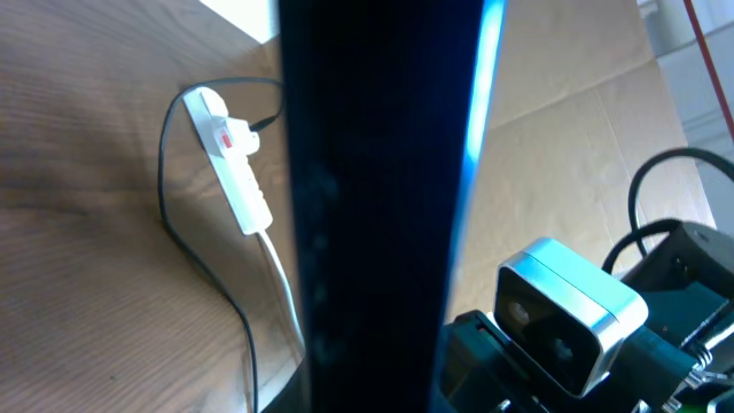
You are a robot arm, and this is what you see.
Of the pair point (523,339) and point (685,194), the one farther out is point (685,194).
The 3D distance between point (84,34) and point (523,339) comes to 46.2 cm.
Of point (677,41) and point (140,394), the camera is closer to point (140,394).
